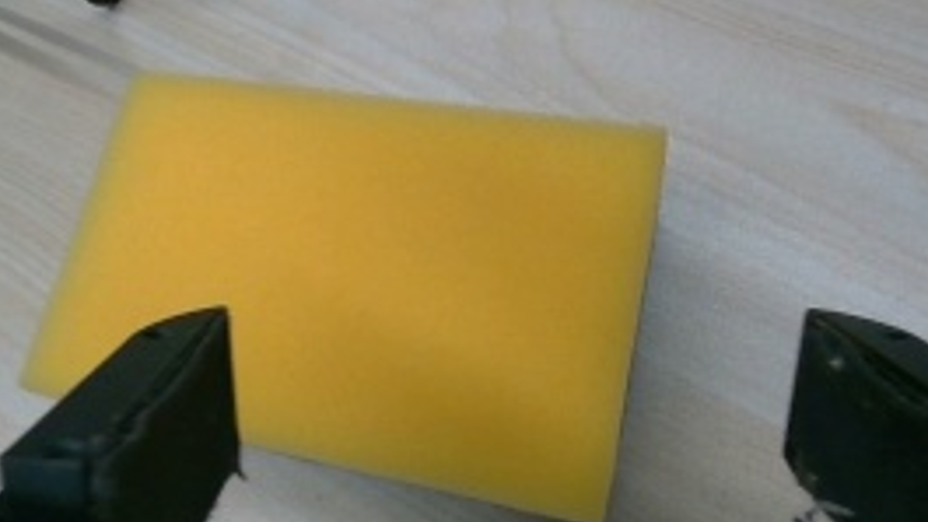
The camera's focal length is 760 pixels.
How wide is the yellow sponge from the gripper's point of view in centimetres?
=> Around 6.5 cm across.
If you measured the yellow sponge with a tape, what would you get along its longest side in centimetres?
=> around 10.5 cm
